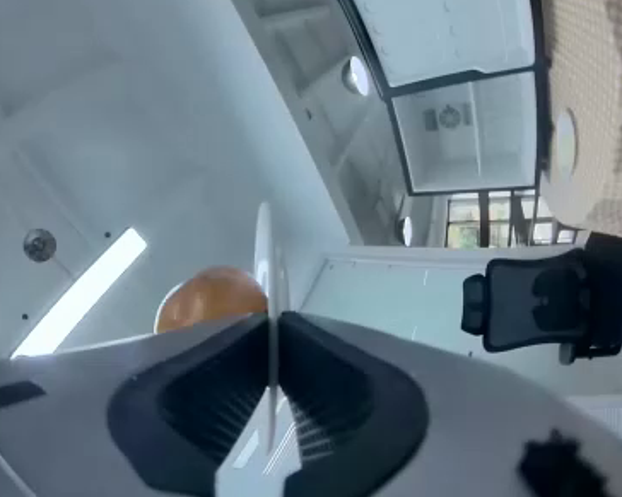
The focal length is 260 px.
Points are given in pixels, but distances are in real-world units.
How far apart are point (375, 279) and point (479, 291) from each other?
0.868 metres

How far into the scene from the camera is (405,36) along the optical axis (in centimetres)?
45.6

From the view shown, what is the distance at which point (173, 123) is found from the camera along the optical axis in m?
2.194

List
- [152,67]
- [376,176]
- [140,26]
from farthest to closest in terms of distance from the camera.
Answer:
[376,176]
[152,67]
[140,26]

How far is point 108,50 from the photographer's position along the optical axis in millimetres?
1550

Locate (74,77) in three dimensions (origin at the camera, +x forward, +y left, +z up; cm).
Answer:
(139.5, 212.0, 141.2)

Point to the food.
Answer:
(211,298)

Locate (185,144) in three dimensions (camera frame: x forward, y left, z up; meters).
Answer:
(2.385, 1.340, 1.072)

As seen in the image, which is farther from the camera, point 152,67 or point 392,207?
point 392,207

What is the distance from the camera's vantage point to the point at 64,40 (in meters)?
1.186

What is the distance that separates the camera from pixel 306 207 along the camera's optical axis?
2.426 m

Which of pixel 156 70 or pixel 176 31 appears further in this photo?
pixel 156 70

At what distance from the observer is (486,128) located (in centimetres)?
78.0

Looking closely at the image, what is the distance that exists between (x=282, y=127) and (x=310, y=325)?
76.14 inches

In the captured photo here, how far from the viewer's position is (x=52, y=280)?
5.182 ft

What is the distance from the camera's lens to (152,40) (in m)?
1.482

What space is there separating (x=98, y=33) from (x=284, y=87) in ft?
6.767

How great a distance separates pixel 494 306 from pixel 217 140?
8.094 ft
